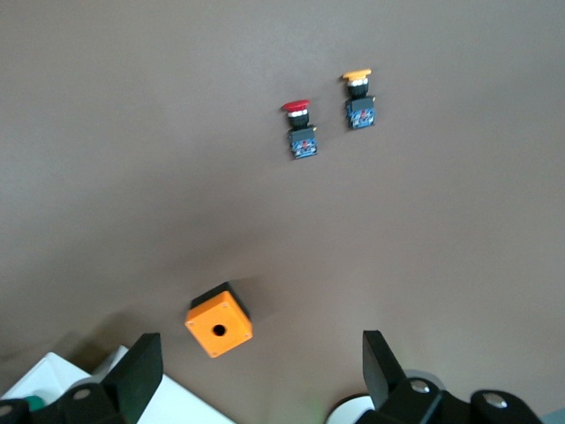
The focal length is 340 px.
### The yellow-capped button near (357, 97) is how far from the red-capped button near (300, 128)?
about 9.3 centimeters

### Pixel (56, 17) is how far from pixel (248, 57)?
about 24.3 centimeters

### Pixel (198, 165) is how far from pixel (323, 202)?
about 20.0 centimeters

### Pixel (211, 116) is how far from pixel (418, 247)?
about 40.3 centimeters

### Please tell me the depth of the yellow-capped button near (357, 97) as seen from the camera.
about 48.3 centimeters

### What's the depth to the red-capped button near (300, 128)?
about 48.4 centimeters

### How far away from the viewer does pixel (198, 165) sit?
about 50.2 centimeters

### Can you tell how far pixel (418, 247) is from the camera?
about 58.9 centimeters

